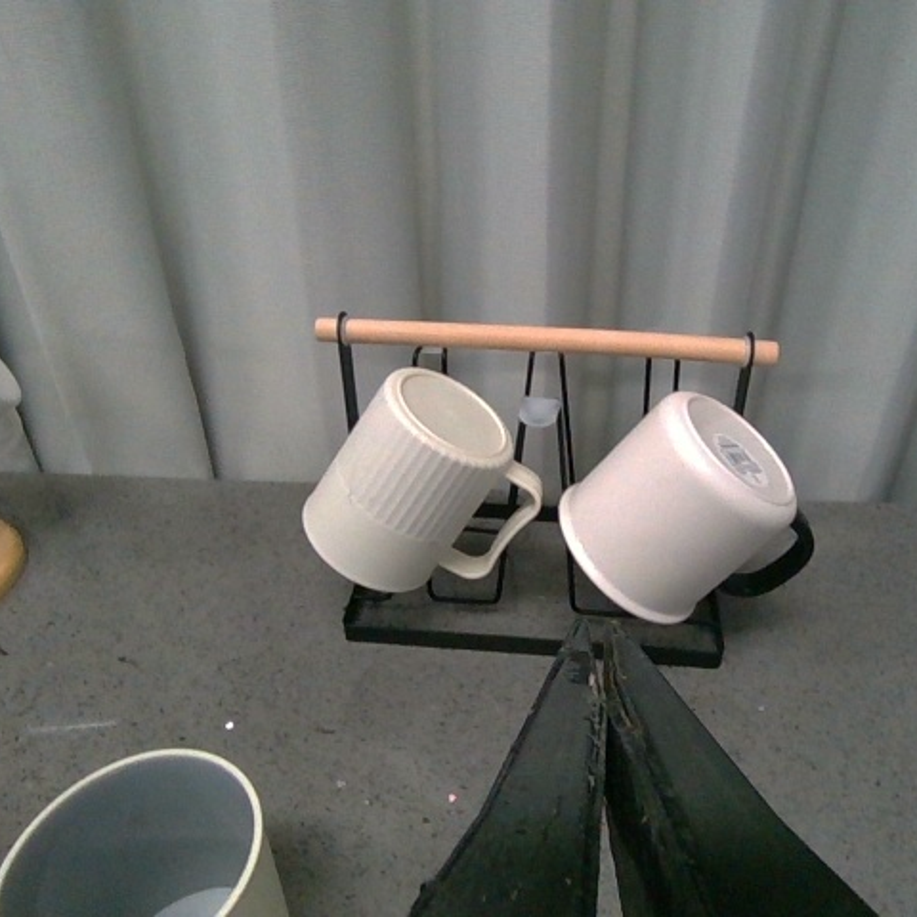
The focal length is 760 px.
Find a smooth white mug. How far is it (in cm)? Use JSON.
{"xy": [426, 449], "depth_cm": 35.6}
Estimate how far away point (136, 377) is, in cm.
55.4
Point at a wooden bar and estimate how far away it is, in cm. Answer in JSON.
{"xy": [472, 335], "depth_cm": 41.6}
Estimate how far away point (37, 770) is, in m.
0.380
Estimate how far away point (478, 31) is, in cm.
43.5
